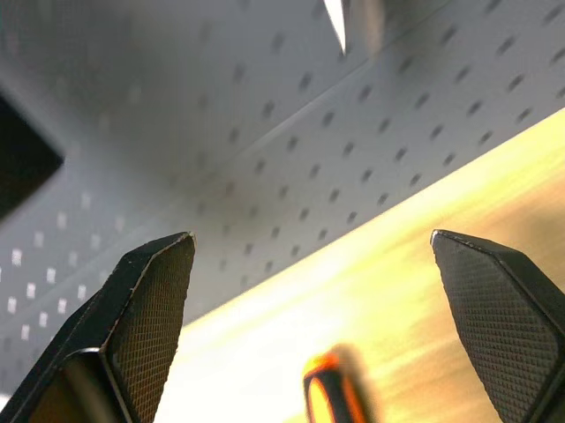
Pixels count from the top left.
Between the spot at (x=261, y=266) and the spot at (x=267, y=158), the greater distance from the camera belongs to the spot at (x=261, y=266).
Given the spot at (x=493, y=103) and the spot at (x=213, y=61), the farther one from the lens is the spot at (x=493, y=103).
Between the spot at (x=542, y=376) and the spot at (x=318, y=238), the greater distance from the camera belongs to the spot at (x=318, y=238).
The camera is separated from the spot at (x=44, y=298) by 0.29 metres.
